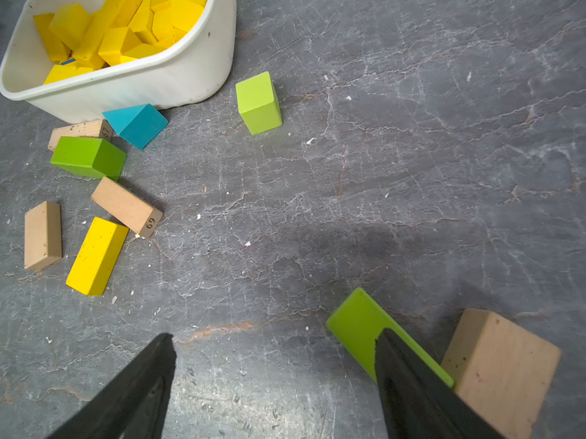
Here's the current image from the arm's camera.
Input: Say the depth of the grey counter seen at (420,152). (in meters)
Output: 0.190 meters
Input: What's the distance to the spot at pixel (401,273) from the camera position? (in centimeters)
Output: 17.2 centimeters
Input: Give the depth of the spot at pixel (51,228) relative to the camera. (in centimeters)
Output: 22.7 centimeters
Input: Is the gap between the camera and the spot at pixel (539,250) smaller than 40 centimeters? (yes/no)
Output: yes
